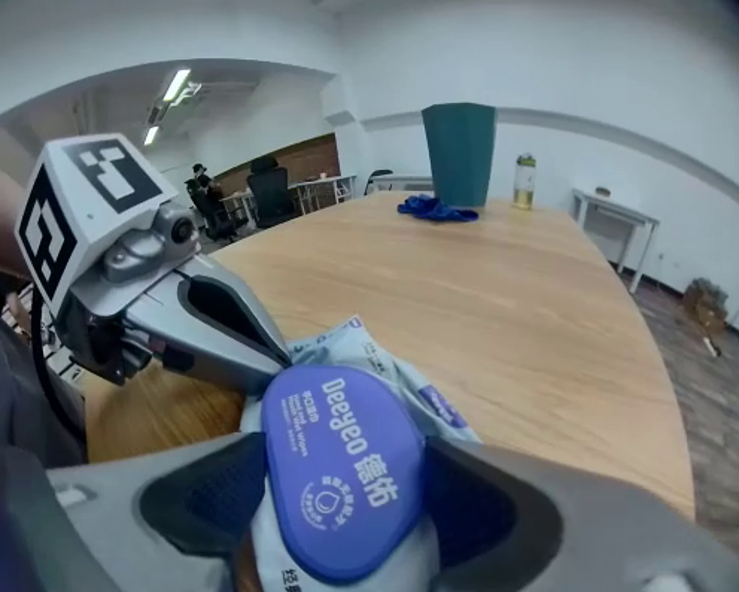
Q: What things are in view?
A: Wipes pack, grippers, table, teal bin, blue cloth, bottle, chairs, desks, a person.
Q: How far do you reckon pixel column 365, row 437 is from the spot near column 341, row 468? Tell me briefly.
A: Looks like 17 mm.
Q: Along the optical axis, what's the offset from pixel column 507, row 273 to pixel column 301, row 126? Tell me briefly.
A: Estimated 2708 mm.
Q: what is distance of the spot near column 341, row 468 to the camera
Tell me briefly.
A: Estimated at 76 mm.
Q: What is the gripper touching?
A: The gripper is holding a pack of wet wipes.
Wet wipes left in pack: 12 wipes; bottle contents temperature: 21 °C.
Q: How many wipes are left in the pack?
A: There are 12 wipes left in the pack.
Q: What is the depth value of pixel column 325, row 179? Tell me briefly.
A: 2942 mm from the camera.
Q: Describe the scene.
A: A gripper holds a pack of wet wipes at the near end of a wooden table, with a second gripper carrying black-and-white markers reaching in from the left. A teal container, a crumpled blue item and a bottle stand at the far end. Behind them is a white-walled room with desks, office chairs and a seated person.
